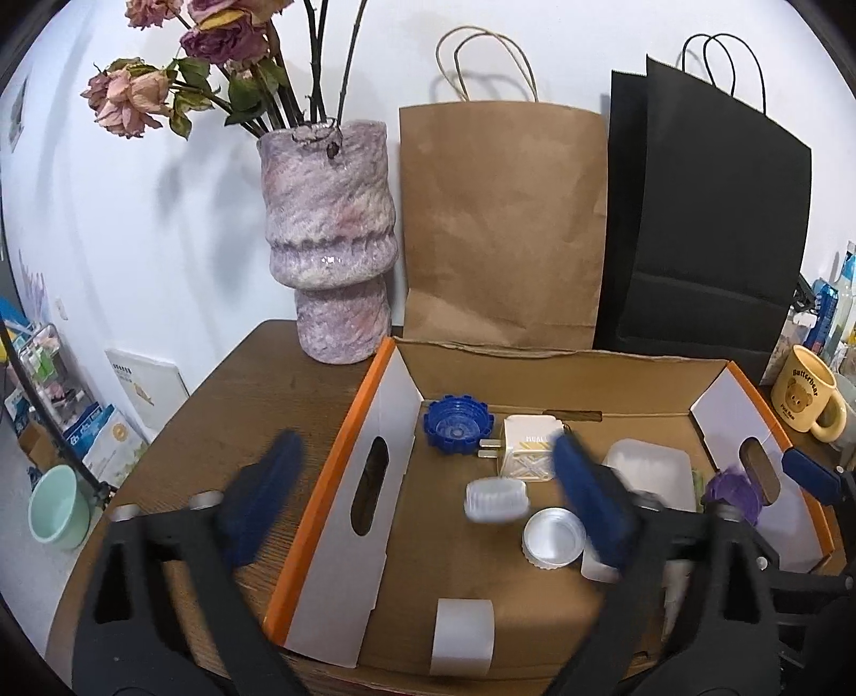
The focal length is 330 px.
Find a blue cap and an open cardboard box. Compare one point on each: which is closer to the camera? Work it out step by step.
Blue cap: at (458, 424), depth ~ 23.9 cm
Open cardboard box: at (342, 471), depth ~ 15.4 cm
Comparison: 15.4 < 23.9
Closer to the camera: open cardboard box
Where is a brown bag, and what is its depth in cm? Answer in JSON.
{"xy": [503, 225], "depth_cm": 28.2}
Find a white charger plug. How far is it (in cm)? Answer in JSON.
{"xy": [527, 447], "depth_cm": 19.5}
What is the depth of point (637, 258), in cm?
23.0
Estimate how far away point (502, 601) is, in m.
0.14
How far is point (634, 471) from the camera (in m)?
0.15
